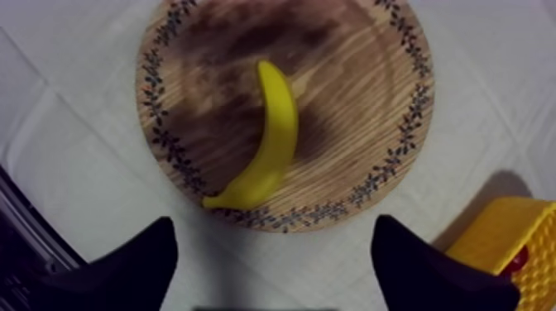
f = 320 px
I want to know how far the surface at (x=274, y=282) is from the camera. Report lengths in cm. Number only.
33.6
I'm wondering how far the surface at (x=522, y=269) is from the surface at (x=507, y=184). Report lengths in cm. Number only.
13.7
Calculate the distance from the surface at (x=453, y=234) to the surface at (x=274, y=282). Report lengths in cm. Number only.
22.4
